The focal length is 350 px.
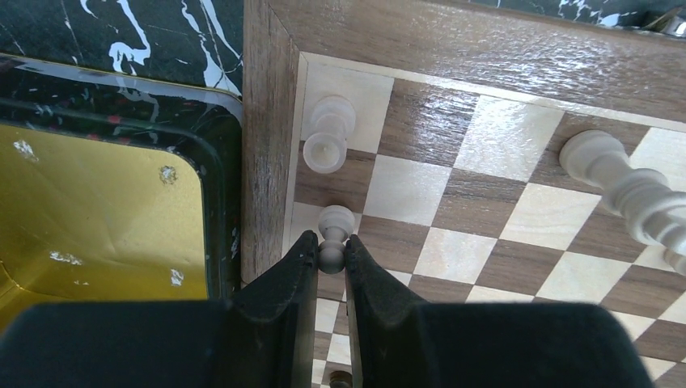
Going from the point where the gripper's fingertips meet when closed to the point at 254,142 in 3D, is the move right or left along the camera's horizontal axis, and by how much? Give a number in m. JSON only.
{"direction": "left", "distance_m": 0.031}

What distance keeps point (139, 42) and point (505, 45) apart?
0.144 meters

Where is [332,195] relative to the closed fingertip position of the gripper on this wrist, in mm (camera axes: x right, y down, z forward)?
(0, -19, 1)

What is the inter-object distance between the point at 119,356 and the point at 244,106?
115 mm

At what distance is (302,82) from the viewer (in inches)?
4.93

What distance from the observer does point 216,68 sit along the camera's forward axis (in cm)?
15.1

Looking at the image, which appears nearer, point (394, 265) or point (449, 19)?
point (449, 19)

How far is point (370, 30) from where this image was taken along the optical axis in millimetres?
114

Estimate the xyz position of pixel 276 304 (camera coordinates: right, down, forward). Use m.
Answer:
(-0.013, 0.023, 0.074)

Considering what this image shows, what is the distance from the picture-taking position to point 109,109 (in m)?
0.126

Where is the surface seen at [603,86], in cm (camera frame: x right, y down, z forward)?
(8.9, -3.7, 11.5)

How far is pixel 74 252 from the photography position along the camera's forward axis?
22.1 cm

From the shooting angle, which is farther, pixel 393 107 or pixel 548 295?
pixel 548 295

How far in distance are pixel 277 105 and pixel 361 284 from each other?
76mm

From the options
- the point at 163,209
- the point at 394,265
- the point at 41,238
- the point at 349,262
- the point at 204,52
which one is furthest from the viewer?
the point at 41,238

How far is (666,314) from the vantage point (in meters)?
0.167

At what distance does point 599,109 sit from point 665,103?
20 mm

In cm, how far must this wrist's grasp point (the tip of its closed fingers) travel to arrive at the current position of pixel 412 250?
4.0

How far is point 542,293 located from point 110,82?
8.60 inches

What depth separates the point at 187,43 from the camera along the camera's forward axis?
0.146m

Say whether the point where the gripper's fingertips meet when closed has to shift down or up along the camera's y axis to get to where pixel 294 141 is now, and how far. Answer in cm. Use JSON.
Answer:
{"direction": "up", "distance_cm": 4.0}

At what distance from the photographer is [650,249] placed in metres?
0.148

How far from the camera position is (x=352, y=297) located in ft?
0.291

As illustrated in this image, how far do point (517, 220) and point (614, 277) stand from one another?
5.9 cm

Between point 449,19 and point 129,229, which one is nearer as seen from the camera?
point 449,19

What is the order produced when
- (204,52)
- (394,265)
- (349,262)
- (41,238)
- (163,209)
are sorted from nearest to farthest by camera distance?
(349,262) < (204,52) < (394,265) < (163,209) < (41,238)

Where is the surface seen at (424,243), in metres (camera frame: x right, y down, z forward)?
(0.040, 0.021, 0.159)
